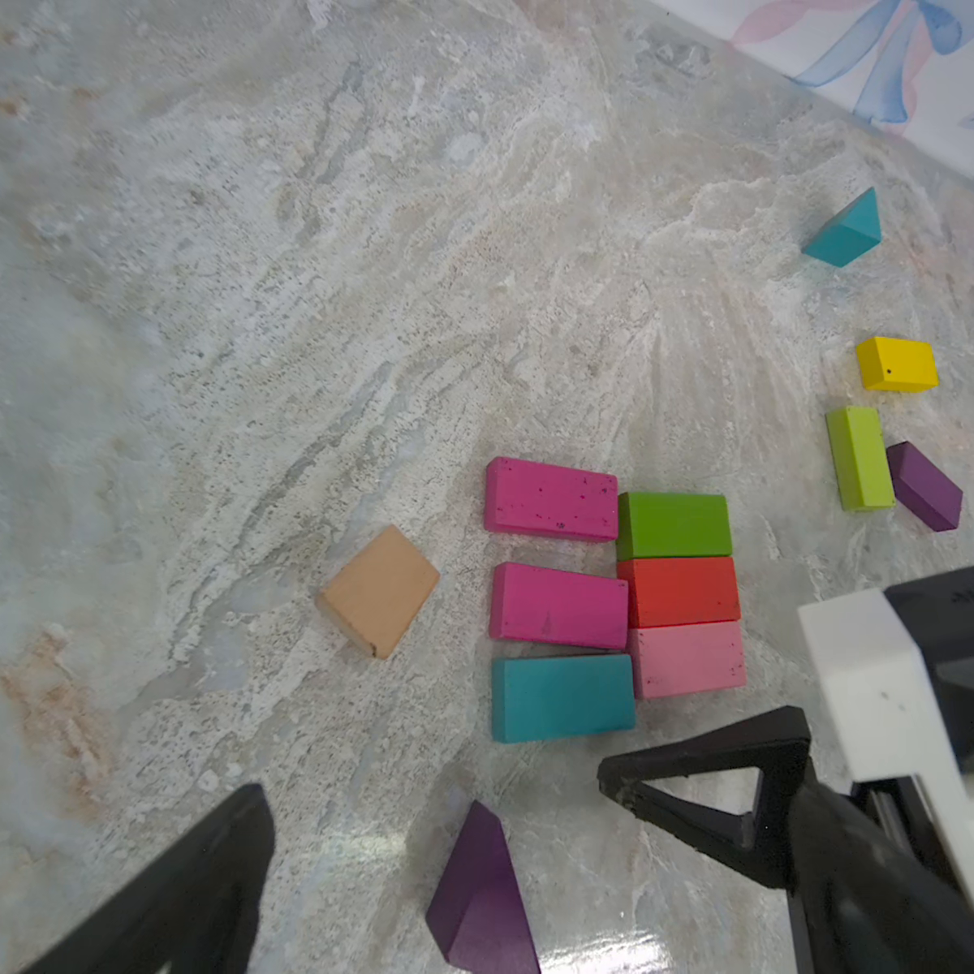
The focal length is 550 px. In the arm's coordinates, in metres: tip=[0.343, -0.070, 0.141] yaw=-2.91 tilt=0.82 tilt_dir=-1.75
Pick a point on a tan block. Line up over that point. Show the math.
Tan block: pixel (377, 593)
Spot straight below the gripper: (403, 722)
Error right in the image ≈ -0.018 m
Error up in the image ≈ 0.043 m
Image right, in the arm's axes = (cos(yaw), sin(yaw)) = (cos(-2.91), sin(-2.91)) = (-0.973, -0.230)
Image up, in the arm's axes = (-sin(yaw), cos(yaw)) = (0.230, -0.973)
Move = error right × image right + error up × image up = -0.018 × (-0.973, -0.230) + 0.043 × (0.230, -0.973) = (0.027, -0.038) m
Goal = tip + move = (0.343, -0.070) + (0.027, -0.038) = (0.370, -0.108) m
Length of the move = √(0.027² + (-0.038)²) = 0.047 m
Lined up before the move (within 0.02 m)? 0.047 ≥ 0.02, so no
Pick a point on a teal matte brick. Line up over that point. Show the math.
Teal matte brick: pixel (555, 695)
Spot straight below the gripper: (403, 722)
Error right in the image ≈ 0.059 m
Error up in the image ≈ 0.009 m
Image right, in the arm's axes = (cos(yaw), sin(yaw)) = (cos(-2.91), sin(-2.91)) = (-0.973, -0.230)
Image up, in the arm's axes = (-sin(yaw), cos(yaw)) = (0.230, -0.973)
Move = error right × image right + error up × image up = 0.059 × (-0.973, -0.230) + 0.009 × (0.230, -0.973) = (-0.055, -0.022) m
Goal = tip + move = (0.343, -0.070) + (-0.055, -0.022) = (0.288, -0.092) m
Length of the move = √((-0.055)² + (-0.022)²) = 0.059 m
Lined up before the move (within 0.02 m)? 0.059 ≥ 0.02, so no
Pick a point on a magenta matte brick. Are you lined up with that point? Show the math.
Magenta matte brick: pixel (555, 502)
Spot straight below the gripper: (403, 722)
Error right in the image ≈ 0.058 m
Error up in the image ≈ 0.084 m
Image right, in the arm's axes = (cos(yaw), sin(yaw)) = (cos(-2.91), sin(-2.91)) = (-0.973, -0.230)
Image up, in the arm's axes = (-sin(yaw), cos(yaw)) = (0.230, -0.973)
Move = error right × image right + error up × image up = 0.058 × (-0.973, -0.230) + 0.084 × (0.230, -0.973) = (-0.037, -0.095) m
Goal = tip + move = (0.343, -0.070) + (-0.037, -0.095) = (0.306, -0.165) m
Length of the move = √((-0.037)² + (-0.095)²) = 0.102 m
Lined up (within 0.02 m)? 0.102 ≥ 0.02, so no
